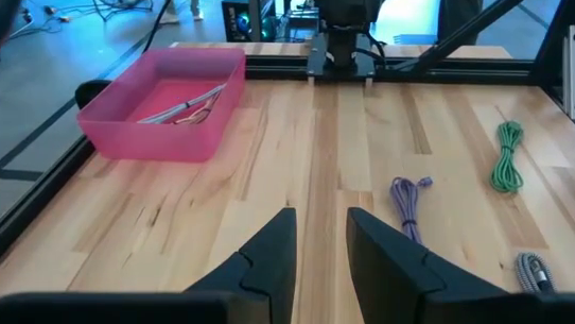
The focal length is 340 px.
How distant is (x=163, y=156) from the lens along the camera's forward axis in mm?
484

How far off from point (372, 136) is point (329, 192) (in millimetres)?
138

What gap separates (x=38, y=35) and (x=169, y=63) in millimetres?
3781

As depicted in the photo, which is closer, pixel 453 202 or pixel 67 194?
pixel 453 202

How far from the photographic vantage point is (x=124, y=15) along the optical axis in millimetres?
3902

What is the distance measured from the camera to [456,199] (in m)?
0.410

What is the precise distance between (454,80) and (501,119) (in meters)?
0.126

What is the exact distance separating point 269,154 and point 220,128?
0.286 ft

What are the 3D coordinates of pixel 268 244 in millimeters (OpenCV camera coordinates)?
(-4, 19, 78)

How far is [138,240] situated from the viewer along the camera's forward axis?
1.265 feet

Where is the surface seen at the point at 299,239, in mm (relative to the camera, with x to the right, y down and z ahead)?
(13, 85, 376)

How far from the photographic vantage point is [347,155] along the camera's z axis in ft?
1.587

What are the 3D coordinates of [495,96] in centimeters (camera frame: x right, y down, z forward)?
(36.4, -11.5, 59.2)

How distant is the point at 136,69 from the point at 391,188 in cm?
48.1

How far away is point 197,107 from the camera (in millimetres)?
603

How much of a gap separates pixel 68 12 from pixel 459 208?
4.744m

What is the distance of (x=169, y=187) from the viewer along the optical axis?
17.73 inches

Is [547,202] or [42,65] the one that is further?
[42,65]

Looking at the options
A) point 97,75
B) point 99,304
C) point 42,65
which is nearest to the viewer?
point 99,304

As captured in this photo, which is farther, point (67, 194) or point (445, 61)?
point (445, 61)

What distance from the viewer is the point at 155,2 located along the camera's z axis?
4.221m

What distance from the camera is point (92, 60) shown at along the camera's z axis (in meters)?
2.980

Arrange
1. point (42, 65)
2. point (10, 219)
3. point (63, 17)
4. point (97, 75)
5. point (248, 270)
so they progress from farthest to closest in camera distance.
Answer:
1. point (63, 17)
2. point (42, 65)
3. point (97, 75)
4. point (10, 219)
5. point (248, 270)
